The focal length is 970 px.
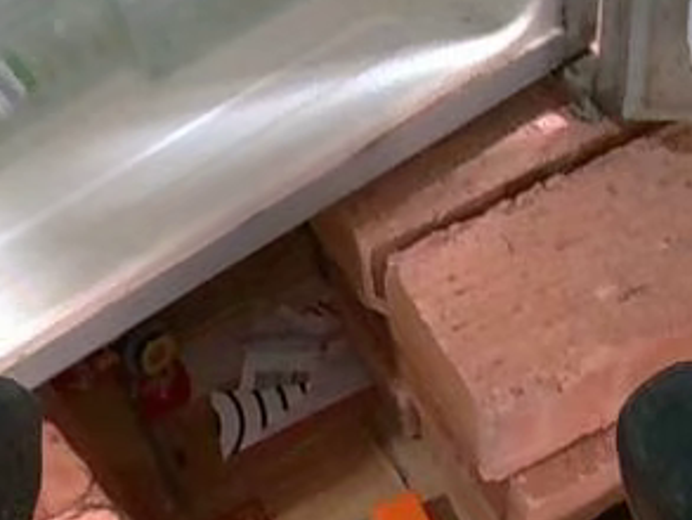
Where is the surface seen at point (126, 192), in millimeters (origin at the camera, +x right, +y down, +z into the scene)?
(-88, -26, 384)

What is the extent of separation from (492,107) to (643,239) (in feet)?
0.289

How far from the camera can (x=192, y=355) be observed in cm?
59.2

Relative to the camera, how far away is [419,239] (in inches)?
16.11

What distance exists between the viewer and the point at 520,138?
41.5 cm

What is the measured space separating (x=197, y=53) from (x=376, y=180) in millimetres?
93

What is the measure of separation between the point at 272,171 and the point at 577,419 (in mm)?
153

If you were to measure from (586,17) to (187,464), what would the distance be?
0.327 metres

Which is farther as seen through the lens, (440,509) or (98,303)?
(440,509)

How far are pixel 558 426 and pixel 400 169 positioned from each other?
12.7 centimetres

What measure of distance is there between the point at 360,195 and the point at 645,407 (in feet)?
1.046

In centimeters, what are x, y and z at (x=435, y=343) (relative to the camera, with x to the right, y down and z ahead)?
(3.4, 3.3, 37.4)

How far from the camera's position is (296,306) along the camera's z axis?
1.992 feet

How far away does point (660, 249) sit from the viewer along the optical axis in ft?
1.238

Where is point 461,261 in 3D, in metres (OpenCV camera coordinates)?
(0.045, 0.001, 0.388)

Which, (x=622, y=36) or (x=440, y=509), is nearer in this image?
(x=622, y=36)

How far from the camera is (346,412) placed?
1.844ft

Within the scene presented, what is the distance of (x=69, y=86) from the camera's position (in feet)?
1.333

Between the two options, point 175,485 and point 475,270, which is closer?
point 475,270

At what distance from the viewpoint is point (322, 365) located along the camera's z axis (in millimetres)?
582

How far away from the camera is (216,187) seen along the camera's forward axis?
1.247ft
